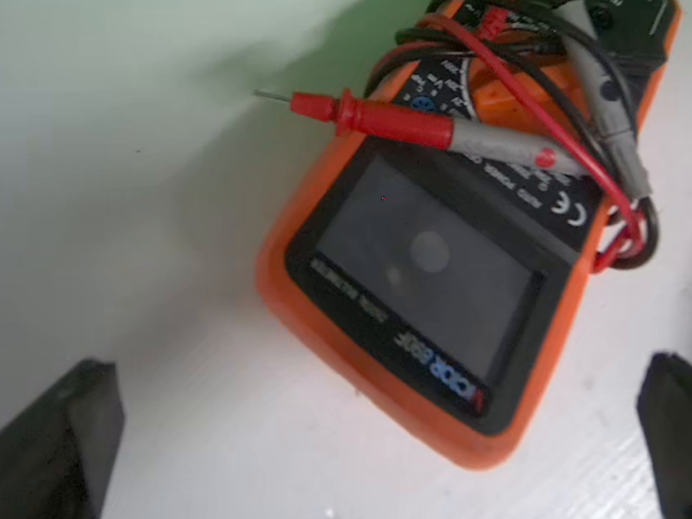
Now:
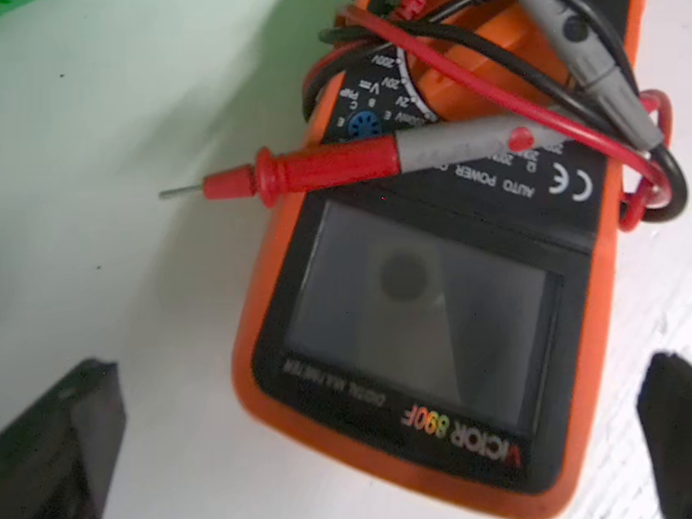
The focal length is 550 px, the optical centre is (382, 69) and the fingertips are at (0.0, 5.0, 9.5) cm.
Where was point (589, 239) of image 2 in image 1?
[573, 255]
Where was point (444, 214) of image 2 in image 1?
[467, 196]
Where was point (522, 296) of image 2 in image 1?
[509, 280]
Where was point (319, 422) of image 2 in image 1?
[326, 316]
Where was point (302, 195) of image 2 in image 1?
[363, 139]
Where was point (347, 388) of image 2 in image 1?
[358, 298]
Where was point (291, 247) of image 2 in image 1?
[342, 174]
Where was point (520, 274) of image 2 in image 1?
[511, 264]
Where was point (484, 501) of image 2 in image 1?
[443, 426]
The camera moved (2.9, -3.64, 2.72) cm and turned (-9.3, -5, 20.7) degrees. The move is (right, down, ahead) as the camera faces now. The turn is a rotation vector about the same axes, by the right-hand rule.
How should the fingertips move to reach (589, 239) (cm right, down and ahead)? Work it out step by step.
In image 1: (573, 255)
Lens distortion: small
Corrected for the turn = (573, 255) rotated by (9.3, 5, -20.7) degrees = (660, 80)
Shift in y = 80 - 239 = -159 px
Pixels from centre = 80 - 69 = 11 px
Depth = (focal length * move down - pixels from centre * move ahead) / shift = (550 * (-3.64) - 11 * 2.72) / (-159) = (-2002 - 29.92) / (-159) = -2031.92 / (-159) = 12.8 cm
Right of the camera: about 4.8 cm
Down from the camera: about 3.7 cm
Offset = (right, down, depth) - fingertips = (4.8, 3.7, 12.8) - (0.0, 5.0, 9.5) = (4.8, -1.3, 3.3) cm
Between the fingers? no
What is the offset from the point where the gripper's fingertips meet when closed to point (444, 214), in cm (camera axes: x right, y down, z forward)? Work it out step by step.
In image 1: (467, 196)
Lens distortion: small
Corrected for the turn = (467, 196) rotated by (9.3, 5, -20.7) degrees = (538, 61)
Shift in y = 61 - 214 = -153 px
Pixels from centre = 61 - 69 = -8 px
Depth = (focal length * move down - pixels from centre * move ahead) / shift = (550 * (-3.64) - (-8) * 2.72) / (-153) = (-2002 - (-21.76)) / (-153) = -1980.24 / (-153) = 12.9 cm
Right of the camera: about 1.5 cm
Down from the camera: about 3.2 cm
Offset = (right, down, depth) - fingertips = (1.5, 3.2, 12.9) - (0.0, 5.0, 9.5) = (1.5, -1.8, 3.4) cm
Between the fingers? no
